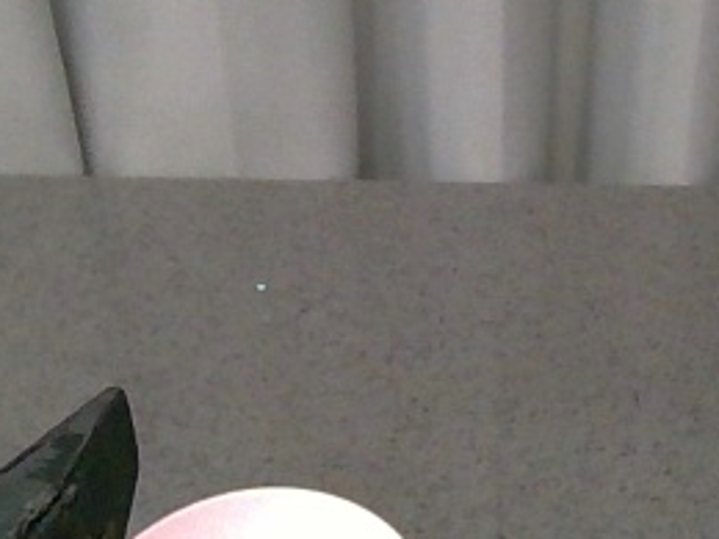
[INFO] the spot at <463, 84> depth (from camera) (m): 0.677
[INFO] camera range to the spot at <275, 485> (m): 0.506
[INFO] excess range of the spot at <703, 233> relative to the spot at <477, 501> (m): 0.163
